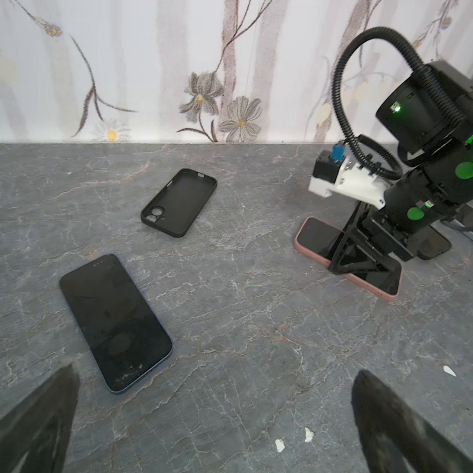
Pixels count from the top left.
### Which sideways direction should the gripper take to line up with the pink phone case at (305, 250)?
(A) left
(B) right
(B)

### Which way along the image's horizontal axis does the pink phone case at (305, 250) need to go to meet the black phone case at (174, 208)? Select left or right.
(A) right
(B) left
(B)

